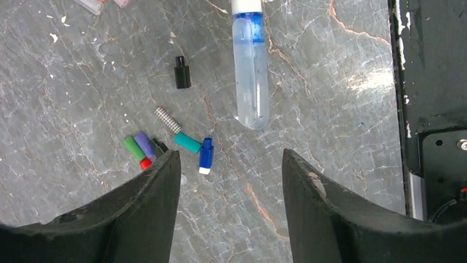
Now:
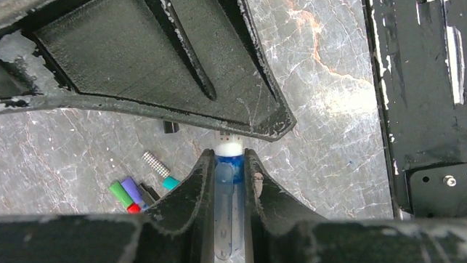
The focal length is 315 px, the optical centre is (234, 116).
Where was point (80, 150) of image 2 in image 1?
[95, 104]
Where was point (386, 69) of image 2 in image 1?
[404, 27]
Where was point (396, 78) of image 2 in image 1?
[414, 37]
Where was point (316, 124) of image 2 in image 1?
[328, 83]
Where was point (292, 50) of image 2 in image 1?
[307, 5]
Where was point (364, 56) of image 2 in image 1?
[382, 12]
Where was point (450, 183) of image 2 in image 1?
[464, 147]
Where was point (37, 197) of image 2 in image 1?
[55, 150]
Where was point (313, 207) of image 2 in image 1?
[321, 167]
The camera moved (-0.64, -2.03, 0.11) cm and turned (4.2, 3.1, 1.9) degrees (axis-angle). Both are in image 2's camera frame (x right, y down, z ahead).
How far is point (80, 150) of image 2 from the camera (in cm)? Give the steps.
Same point in image 1: (95, 104)
Lens distortion: small
Corrected for the turn = (95, 104) rotated by (-4.2, -3.1, -1.9) degrees = (74, 132)
Parallax in y = 132 - 150 = -18 px
Pixels from centre = 132 - 116 = 16 px
Depth = (focal length * move down - pixels from centre * move ahead) / parallax = (315 * (-2.03) - 16 * 0.11) / (-18) = (-639.45 - 1.76) / (-18) = -641.21 / (-18) = 35.6 cm
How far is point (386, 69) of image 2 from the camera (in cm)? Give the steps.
Same point in image 1: (404, 27)
Lens distortion: small
Corrected for the turn = (404, 27) rotated by (-4.2, -3.1, -1.9) degrees = (377, 48)
Parallax in y = 48 - 69 = -21 px
Pixels from centre = 48 - 116 = -68 px
Depth = (focal length * move down - pixels from centre * move ahead) / parallax = (315 * (-2.03) - (-68) * 0.11) / (-21) = (-639.45 - (-7.48)) / (-21) = -631.97 / (-21) = 30.1 cm
